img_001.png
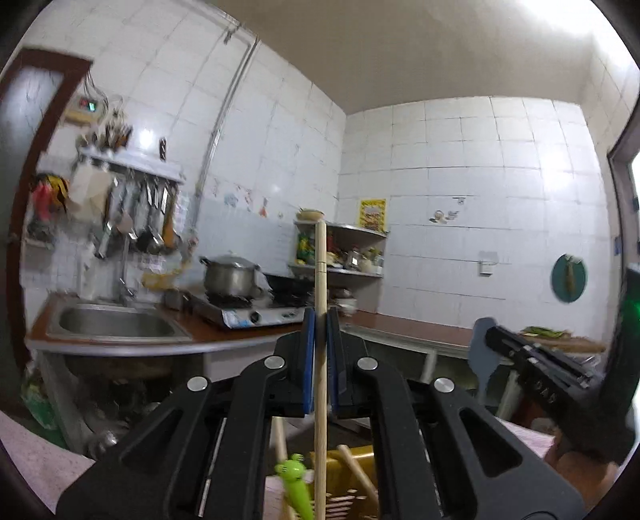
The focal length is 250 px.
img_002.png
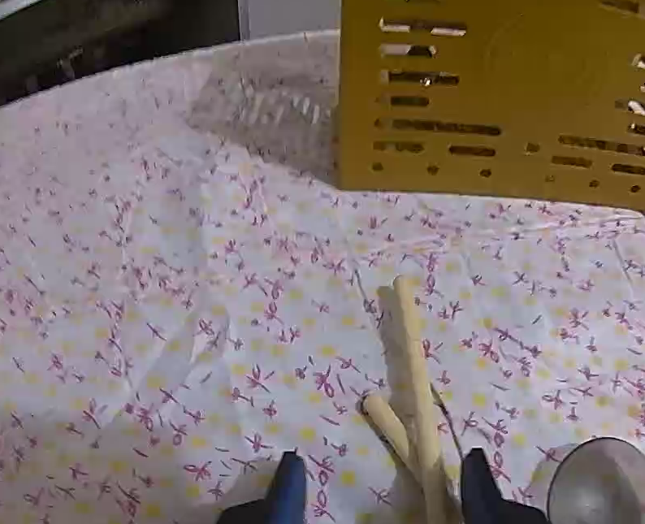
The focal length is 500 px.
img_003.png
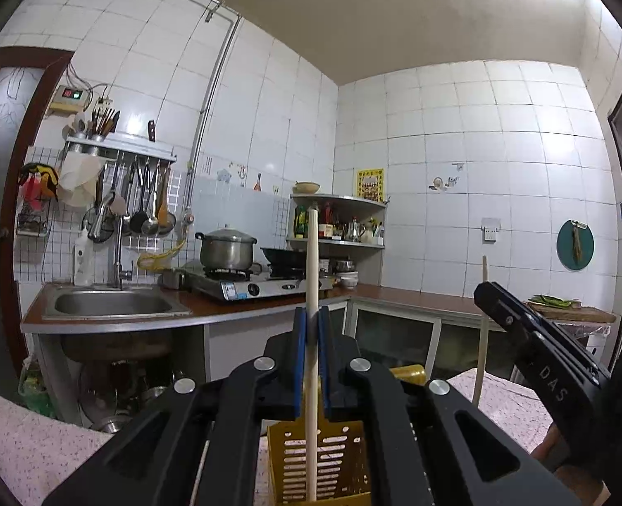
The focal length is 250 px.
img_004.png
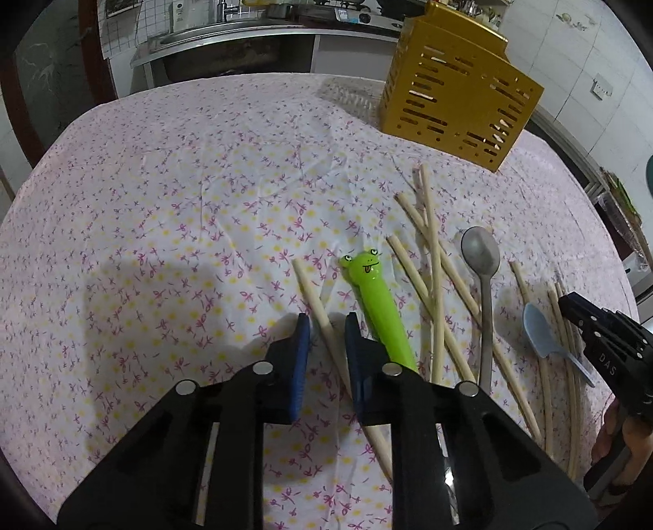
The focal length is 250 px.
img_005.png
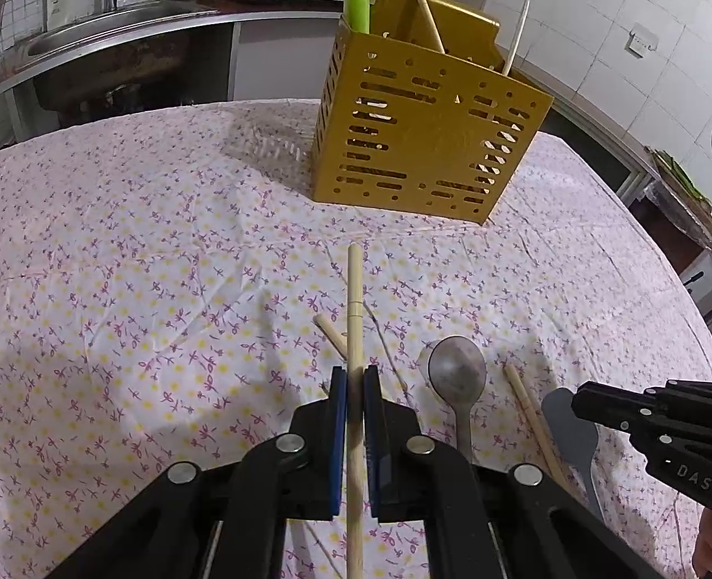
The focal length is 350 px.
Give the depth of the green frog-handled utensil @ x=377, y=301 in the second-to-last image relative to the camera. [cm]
13 centimetres.

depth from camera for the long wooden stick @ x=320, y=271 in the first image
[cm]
15 centimetres.

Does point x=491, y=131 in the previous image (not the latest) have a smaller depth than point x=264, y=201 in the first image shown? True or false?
True.

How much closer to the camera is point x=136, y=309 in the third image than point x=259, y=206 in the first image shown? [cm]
87 centimetres.

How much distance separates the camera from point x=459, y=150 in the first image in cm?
167 centimetres.

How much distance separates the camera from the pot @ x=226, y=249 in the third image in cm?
105 centimetres.

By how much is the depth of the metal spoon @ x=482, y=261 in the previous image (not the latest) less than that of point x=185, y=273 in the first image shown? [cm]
103 centimetres.

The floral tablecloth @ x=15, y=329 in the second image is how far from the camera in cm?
16 centimetres.

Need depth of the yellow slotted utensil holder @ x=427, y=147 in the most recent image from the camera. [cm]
23 centimetres.

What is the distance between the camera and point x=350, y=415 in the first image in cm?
7 centimetres.

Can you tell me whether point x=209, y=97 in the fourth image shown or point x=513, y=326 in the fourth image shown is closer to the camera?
Point x=513, y=326 in the fourth image shown.

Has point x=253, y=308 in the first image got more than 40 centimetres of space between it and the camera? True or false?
True.

